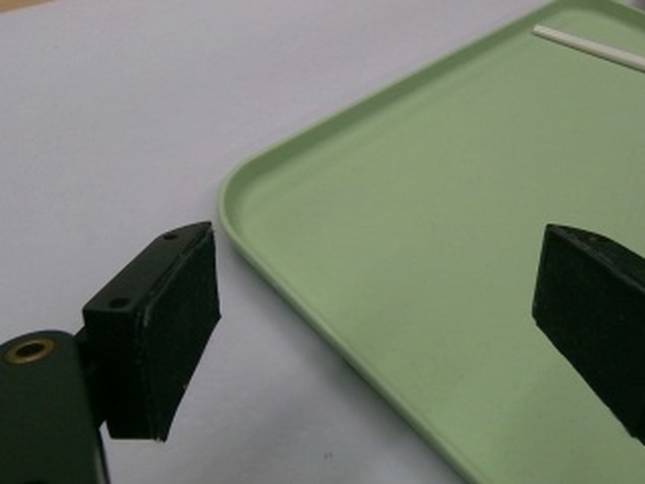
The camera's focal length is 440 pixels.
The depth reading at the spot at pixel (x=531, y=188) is 22 cm.
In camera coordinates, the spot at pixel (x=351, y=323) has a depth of 17 cm.
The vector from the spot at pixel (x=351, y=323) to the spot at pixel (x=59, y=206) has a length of 14 cm.
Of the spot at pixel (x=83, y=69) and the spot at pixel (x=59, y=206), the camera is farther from the spot at pixel (x=83, y=69).
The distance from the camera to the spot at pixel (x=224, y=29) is 30 cm.
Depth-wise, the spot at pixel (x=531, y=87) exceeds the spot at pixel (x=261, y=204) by 8 cm.
